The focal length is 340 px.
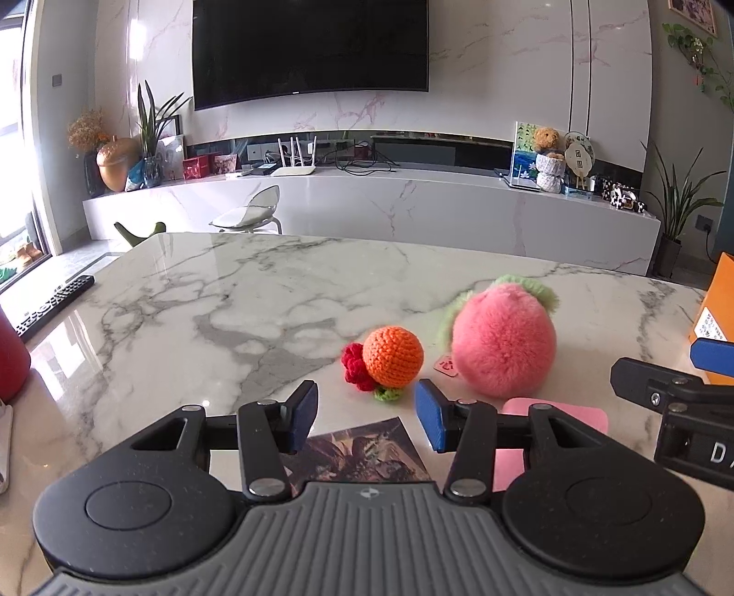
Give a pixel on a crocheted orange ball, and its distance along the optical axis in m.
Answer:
(393,355), 0.217 m

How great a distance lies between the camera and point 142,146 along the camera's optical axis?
1.525 metres

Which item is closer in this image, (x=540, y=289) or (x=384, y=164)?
(x=540, y=289)

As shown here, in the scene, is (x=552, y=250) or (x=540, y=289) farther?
(x=552, y=250)

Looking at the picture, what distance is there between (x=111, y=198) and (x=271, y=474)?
7.484 ft

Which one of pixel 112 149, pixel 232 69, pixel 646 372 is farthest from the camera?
pixel 112 149

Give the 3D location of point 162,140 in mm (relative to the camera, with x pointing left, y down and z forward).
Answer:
(1213, -976, 1576)

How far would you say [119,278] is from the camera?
0.400m

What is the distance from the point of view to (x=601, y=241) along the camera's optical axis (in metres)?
1.276

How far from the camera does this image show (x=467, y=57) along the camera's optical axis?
47.12 inches

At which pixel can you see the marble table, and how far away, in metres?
(207,312), 0.327 metres

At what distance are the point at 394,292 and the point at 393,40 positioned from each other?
4.446ft

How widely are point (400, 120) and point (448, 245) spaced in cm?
63.2

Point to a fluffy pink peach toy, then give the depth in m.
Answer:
(503, 342), 0.208 m

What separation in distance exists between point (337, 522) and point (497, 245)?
149.8 cm

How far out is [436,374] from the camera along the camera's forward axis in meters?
0.253

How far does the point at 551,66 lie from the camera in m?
1.122

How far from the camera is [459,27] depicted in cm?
112.3

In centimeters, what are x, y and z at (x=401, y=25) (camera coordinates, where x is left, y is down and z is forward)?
(-13.9, -118.4, 108.2)

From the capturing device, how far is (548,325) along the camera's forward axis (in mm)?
218

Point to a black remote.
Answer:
(53, 305)

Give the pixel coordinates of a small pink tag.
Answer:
(446, 366)

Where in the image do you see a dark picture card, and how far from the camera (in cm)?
(363, 452), 17.0 cm
